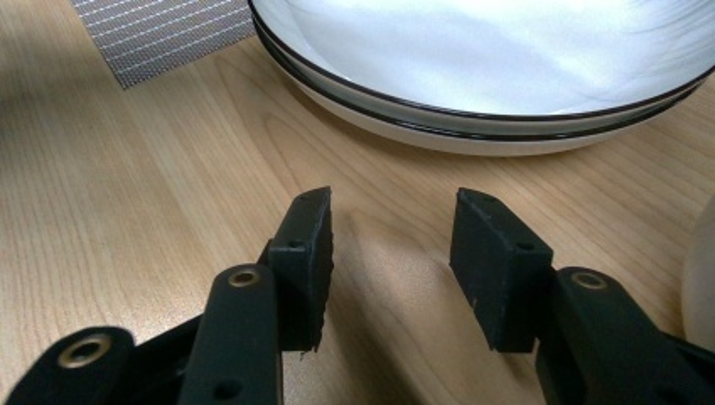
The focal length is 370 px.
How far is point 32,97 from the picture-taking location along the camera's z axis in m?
0.165

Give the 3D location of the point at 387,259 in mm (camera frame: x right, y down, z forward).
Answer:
(10, 18, 116)

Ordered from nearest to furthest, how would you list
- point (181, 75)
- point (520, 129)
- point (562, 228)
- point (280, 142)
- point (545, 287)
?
point (545, 287)
point (520, 129)
point (562, 228)
point (280, 142)
point (181, 75)

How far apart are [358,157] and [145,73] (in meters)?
0.113

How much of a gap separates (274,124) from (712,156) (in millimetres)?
167

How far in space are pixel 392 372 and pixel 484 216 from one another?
0.050m

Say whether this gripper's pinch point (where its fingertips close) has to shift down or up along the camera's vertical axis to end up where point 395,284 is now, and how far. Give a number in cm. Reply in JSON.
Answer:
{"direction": "down", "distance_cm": 1.9}

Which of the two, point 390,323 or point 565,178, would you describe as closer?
point 390,323

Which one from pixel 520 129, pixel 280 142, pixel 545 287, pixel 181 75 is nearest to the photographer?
pixel 545 287

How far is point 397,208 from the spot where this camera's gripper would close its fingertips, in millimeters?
16

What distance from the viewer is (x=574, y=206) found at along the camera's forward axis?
125mm

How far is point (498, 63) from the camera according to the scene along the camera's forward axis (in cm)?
15.5

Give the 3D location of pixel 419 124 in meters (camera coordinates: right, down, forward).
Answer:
(0.018, -0.022, 0.103)

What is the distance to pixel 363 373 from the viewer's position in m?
0.098

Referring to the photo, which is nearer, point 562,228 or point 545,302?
point 545,302

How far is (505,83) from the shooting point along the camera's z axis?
14.7 cm

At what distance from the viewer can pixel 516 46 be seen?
160 mm

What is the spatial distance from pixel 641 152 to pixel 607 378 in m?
0.124

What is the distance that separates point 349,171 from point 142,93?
0.342 ft

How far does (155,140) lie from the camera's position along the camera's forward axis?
14.7 centimetres

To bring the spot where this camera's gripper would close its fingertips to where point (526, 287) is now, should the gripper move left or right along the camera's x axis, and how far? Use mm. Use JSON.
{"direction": "right", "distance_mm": 24}

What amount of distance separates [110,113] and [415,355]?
156 mm

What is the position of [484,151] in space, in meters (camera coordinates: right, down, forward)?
(0.038, -0.015, 0.108)

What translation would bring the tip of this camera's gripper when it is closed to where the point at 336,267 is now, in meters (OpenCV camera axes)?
(-0.015, 0.014, 0.003)

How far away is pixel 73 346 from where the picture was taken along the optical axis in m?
0.053

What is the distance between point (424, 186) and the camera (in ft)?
0.431
